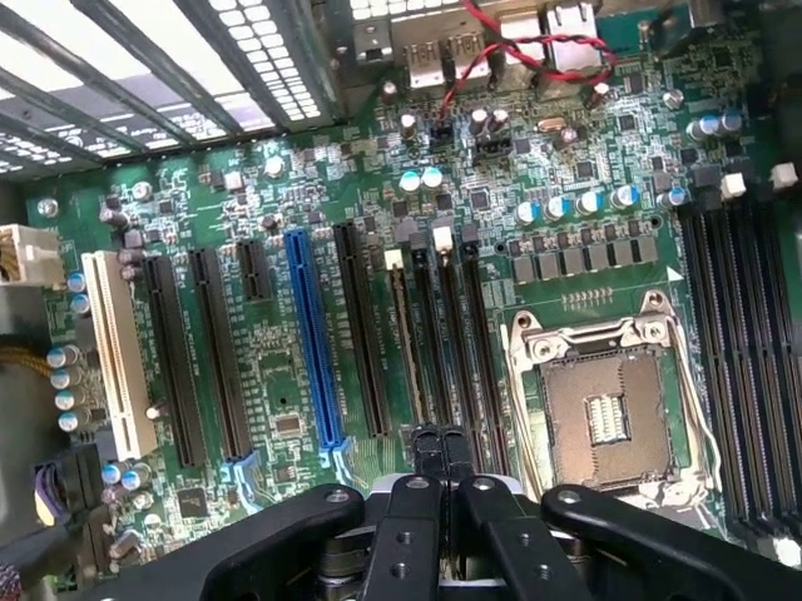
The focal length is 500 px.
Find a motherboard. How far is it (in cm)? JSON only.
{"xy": [280, 303], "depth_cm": 21.2}
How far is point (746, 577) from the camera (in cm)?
7.5
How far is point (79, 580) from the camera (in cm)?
19.1
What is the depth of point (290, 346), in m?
0.212
